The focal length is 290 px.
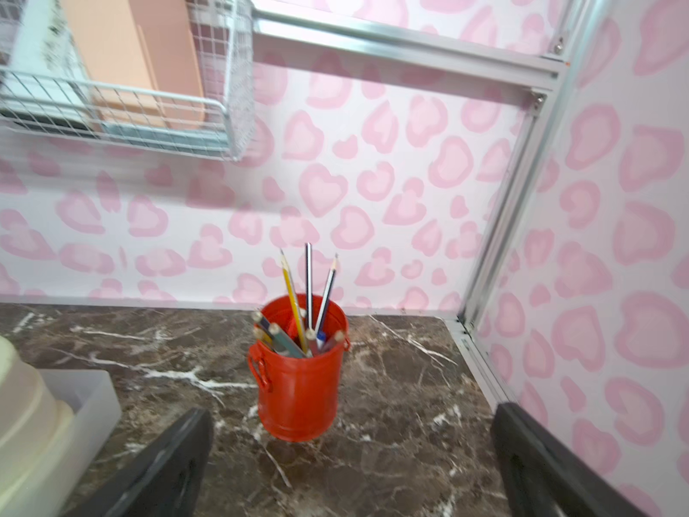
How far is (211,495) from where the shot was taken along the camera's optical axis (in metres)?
0.26

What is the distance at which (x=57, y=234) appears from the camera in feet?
1.42

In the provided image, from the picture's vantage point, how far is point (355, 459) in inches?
11.73

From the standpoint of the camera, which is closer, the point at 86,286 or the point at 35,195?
the point at 35,195

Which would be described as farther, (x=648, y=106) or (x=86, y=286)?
(x=86, y=286)

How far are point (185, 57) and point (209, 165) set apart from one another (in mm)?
145

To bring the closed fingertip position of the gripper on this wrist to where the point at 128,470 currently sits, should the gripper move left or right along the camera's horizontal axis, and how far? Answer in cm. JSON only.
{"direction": "left", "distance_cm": 5.1}

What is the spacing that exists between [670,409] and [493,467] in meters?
0.17

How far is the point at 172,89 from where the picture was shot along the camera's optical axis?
25.8cm

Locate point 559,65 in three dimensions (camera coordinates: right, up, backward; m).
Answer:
(0.272, 0.228, -0.364)

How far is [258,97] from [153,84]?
0.559ft

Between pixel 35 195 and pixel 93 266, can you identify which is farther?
pixel 93 266

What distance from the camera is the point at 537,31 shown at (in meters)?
0.38

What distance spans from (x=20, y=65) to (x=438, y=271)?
547 mm

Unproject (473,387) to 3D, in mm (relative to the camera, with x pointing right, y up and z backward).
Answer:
(178, -165, -396)

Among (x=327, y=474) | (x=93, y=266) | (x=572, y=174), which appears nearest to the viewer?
(x=327, y=474)

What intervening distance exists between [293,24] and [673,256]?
44.5 cm

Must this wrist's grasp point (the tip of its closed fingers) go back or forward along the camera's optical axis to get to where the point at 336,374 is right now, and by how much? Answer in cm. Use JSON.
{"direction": "forward", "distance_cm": 20.1}

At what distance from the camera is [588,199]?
0.36 m

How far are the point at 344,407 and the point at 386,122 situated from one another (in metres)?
0.36

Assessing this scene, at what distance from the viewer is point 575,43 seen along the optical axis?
359 mm

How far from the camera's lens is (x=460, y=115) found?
0.41 meters

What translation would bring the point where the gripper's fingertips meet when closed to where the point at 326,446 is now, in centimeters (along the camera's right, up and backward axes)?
(-2.1, -13.4, -21.1)

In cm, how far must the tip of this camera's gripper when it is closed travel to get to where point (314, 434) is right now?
24.9

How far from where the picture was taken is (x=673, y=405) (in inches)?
10.50

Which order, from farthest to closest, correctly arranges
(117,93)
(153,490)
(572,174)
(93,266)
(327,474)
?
(93,266), (572,174), (327,474), (117,93), (153,490)

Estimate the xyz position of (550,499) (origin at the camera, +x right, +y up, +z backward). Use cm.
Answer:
(5.1, -5.6, -7.1)
